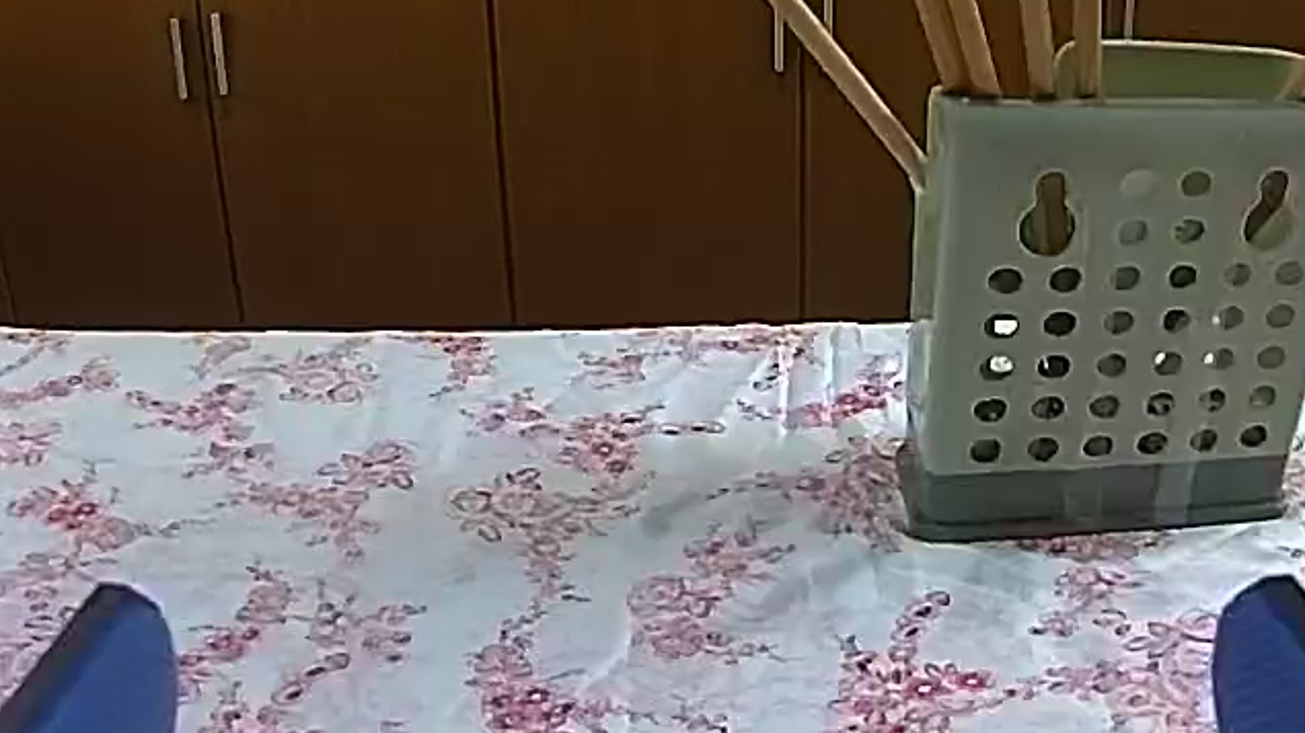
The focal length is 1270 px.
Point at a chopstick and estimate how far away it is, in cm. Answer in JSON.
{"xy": [1042, 44], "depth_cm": 31.7}
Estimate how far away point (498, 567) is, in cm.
37.2
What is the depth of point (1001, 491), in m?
0.38
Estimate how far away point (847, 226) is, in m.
1.60
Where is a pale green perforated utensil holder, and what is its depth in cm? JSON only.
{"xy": [1123, 378], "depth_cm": 36.2}
